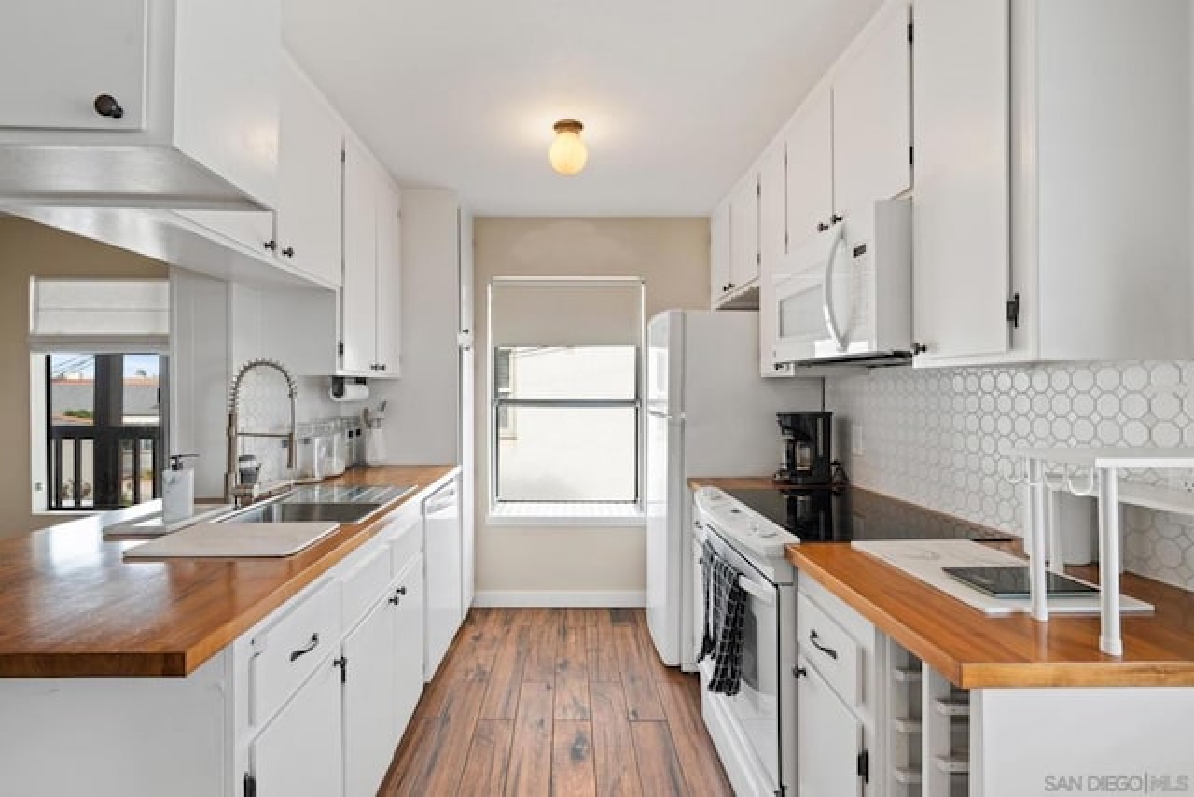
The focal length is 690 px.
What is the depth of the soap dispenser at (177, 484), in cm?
194.0
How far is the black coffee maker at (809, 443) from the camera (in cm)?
300.6
